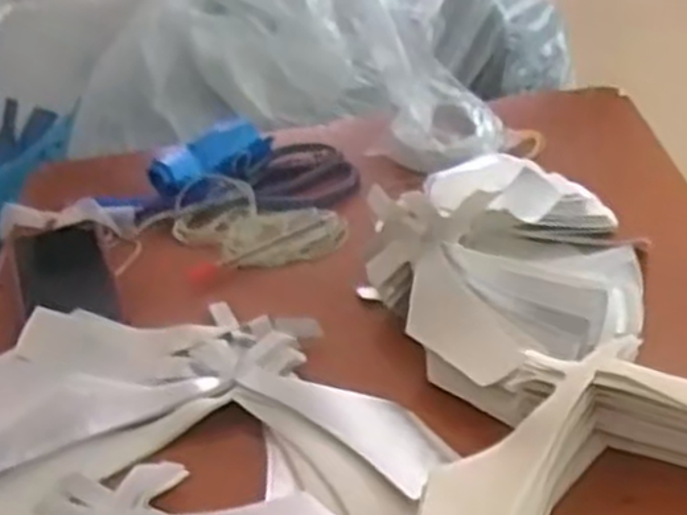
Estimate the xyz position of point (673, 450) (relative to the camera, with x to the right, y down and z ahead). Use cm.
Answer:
(21.0, 12.3, 59.1)

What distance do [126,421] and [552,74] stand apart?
1.124 m

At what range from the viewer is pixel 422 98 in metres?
0.936

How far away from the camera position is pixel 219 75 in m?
1.253

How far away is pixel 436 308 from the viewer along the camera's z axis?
690 mm

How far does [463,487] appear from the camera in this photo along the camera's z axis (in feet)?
1.741

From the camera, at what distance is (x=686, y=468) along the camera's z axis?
1.909ft

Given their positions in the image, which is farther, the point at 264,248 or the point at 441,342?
the point at 264,248

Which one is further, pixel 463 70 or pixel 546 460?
pixel 463 70

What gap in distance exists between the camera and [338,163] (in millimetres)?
937

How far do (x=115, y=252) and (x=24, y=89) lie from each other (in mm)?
608

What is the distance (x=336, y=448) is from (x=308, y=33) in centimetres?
75.5

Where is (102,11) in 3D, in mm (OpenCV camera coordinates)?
(-342, -351, 1432)

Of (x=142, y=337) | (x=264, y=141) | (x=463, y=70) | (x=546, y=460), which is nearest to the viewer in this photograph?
(x=546, y=460)

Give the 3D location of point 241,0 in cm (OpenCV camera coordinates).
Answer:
(-12.7, -32.4, 125.1)

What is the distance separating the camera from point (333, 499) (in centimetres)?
59.9

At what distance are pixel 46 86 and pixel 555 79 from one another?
79.1 centimetres

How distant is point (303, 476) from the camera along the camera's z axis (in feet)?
2.028

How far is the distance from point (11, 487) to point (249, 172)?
1.312ft

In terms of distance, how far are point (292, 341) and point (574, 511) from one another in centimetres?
24.7

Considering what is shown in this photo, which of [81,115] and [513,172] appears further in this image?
[81,115]

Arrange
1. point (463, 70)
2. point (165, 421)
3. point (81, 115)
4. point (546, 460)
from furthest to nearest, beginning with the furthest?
1. point (463, 70)
2. point (81, 115)
3. point (165, 421)
4. point (546, 460)

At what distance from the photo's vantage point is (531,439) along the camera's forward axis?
55.8cm
